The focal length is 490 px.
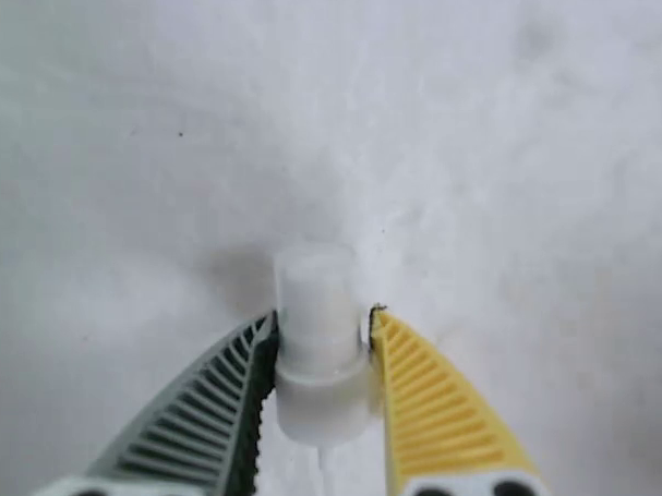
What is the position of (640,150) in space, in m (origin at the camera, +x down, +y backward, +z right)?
(-0.026, -0.130, 0.082)

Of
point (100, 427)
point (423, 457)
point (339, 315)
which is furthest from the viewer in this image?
point (100, 427)

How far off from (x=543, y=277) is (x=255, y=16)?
0.345 feet

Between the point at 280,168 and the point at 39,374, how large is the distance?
0.098 meters

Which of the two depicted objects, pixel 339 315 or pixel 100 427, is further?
pixel 100 427

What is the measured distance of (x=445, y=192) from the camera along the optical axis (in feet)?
0.445

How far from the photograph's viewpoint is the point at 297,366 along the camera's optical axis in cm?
11.8

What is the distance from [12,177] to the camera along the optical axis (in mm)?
139

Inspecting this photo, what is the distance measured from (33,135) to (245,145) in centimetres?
5.9

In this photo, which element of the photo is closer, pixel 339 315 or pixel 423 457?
pixel 423 457

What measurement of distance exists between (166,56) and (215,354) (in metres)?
0.079

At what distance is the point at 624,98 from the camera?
0.417 ft

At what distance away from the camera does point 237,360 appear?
111 millimetres

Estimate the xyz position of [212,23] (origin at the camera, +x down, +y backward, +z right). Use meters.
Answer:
(-0.058, -0.129, -0.031)

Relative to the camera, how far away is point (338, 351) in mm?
118

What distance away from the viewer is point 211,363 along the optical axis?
0.360 ft

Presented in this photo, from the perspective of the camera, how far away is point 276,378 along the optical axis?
120 mm

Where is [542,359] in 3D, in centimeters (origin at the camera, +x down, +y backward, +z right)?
(3.3, -14.4, 6.2)

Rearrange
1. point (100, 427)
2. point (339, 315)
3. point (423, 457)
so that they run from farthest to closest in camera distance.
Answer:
point (100, 427)
point (339, 315)
point (423, 457)

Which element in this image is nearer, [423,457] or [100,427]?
[423,457]

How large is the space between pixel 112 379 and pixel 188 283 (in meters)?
0.039

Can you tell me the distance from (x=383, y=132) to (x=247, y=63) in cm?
4.0

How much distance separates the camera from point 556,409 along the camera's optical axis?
5.73 inches
